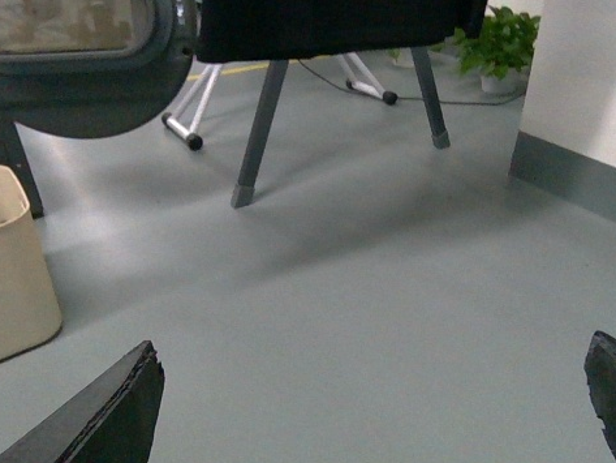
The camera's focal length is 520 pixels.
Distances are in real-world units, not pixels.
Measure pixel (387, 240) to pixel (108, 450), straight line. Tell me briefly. Roughly 107 cm.
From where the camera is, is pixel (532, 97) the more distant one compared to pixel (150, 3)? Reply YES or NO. YES
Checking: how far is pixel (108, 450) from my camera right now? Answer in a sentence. It's about 8 cm away.
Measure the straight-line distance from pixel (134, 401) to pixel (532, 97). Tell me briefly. Around 135 cm, point to point.
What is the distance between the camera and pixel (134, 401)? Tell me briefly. 9 cm.
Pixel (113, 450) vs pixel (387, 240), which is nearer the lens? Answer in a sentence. Pixel (113, 450) is closer to the camera.
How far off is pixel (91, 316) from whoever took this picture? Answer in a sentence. It's roughly 93 cm from the lens.
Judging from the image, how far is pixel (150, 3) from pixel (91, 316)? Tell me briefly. About 54 cm apart.
